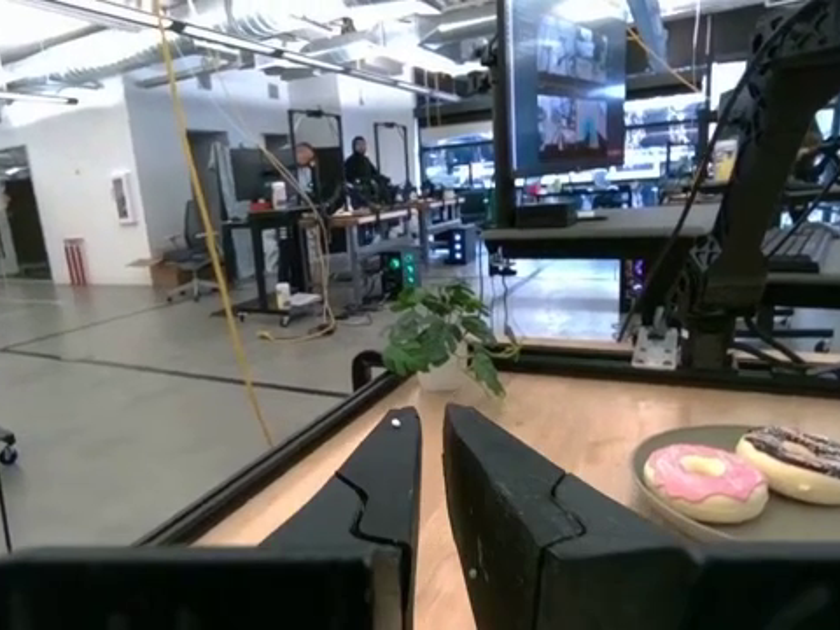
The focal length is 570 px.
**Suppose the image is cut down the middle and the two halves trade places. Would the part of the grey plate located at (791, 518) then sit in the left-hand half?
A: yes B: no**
A: yes

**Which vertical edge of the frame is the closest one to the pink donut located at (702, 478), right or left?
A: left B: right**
B: right

